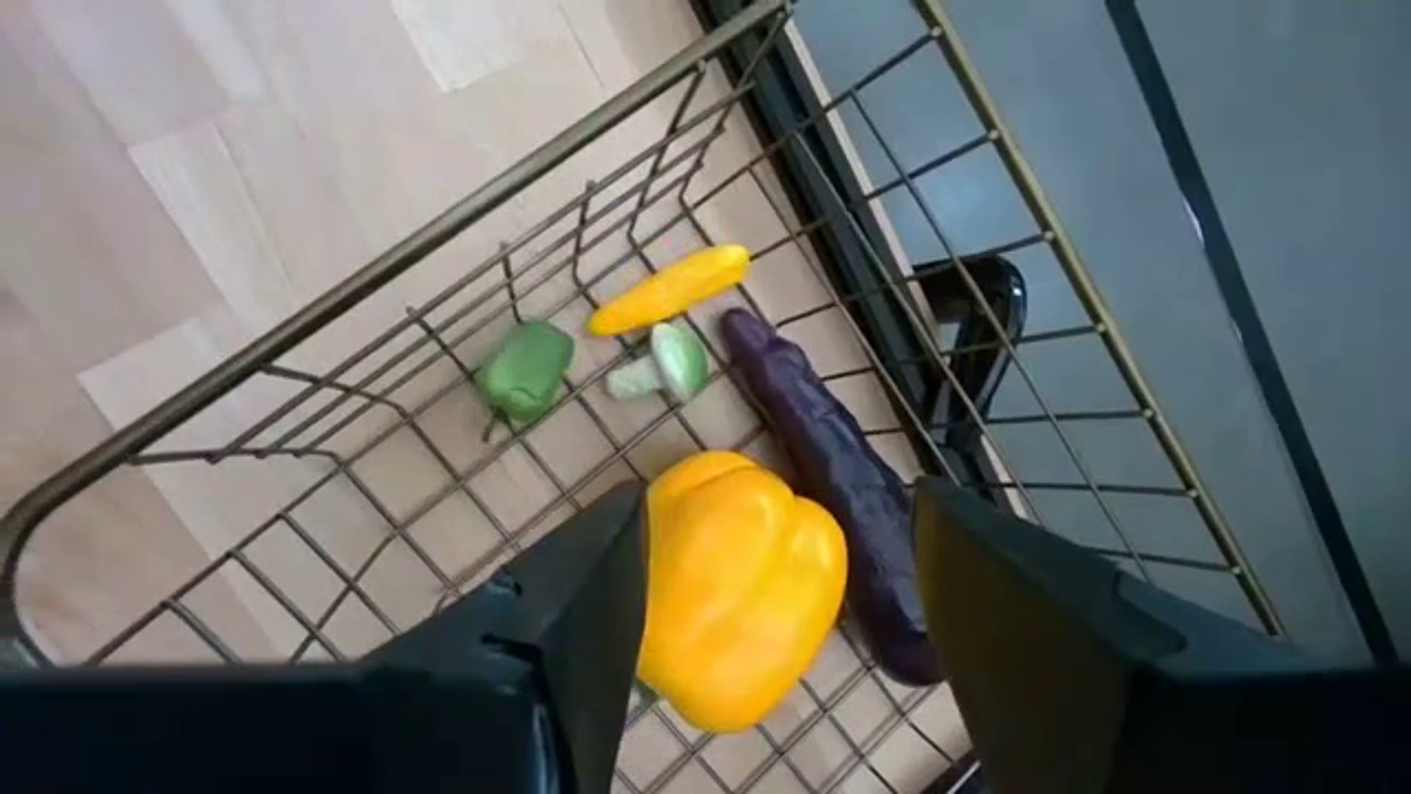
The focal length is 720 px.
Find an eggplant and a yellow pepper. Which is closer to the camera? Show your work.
Eggplant: at (849, 481), depth ≈ 25.7 cm
Yellow pepper: at (746, 572), depth ≈ 21.3 cm
Comparison: 21.3 < 25.7
Closer to the camera: yellow pepper
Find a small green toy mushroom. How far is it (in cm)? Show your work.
Pixel: (673, 371)
Edge pixels: (656, 388), (658, 324)
Apparent span = √((658 − 656)² + (388 − 324)²) = 64 px
Physical span ≈ 2.3 cm
Depth = focal length × physical span ÷ apparent span = 720 × 2.3 ÷ 64 = 25.9 cm
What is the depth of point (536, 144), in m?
0.26
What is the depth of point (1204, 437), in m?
1.50
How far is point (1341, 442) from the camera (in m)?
1.62
